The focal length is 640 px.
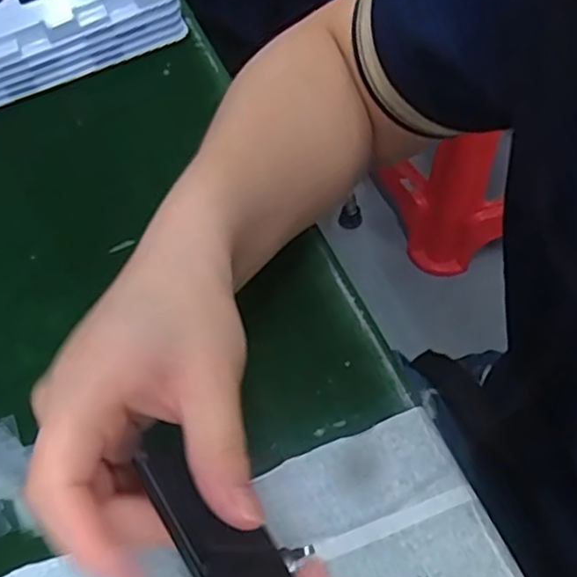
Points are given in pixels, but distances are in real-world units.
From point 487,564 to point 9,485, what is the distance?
0.733 feet

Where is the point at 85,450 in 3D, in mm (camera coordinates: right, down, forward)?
(-59, 47, 176)

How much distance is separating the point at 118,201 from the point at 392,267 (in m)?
0.888

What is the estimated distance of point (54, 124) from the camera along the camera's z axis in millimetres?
443

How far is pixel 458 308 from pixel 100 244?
3.251 feet

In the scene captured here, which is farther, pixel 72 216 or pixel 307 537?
pixel 72 216

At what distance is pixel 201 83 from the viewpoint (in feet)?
1.471

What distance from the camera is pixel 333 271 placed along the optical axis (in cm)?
35.5

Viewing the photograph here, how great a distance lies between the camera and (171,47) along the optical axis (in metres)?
0.478

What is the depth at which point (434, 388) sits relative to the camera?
55.7 cm

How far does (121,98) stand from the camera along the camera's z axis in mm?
457

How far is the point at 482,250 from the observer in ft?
3.974

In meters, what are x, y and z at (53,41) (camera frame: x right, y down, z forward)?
(-0.152, -0.152, 0.444)

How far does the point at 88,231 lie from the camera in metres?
0.386

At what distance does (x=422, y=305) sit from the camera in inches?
49.75

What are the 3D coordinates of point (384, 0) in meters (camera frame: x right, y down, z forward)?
(0.043, -0.127, 0.334)

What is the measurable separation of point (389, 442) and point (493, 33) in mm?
176

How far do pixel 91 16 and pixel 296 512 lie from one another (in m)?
0.346

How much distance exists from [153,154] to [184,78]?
6.9 cm
